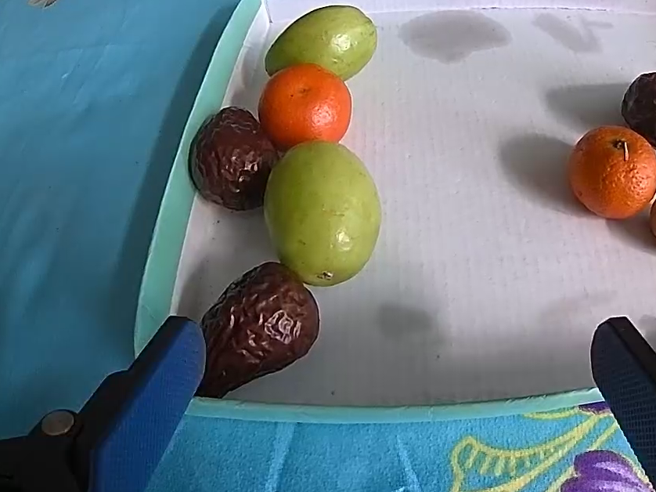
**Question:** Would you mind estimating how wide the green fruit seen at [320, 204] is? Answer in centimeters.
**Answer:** 3.7 centimeters

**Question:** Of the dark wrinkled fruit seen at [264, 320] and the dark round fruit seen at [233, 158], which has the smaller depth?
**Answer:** the dark wrinkled fruit

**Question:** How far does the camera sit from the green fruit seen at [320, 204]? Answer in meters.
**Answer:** 0.145 meters

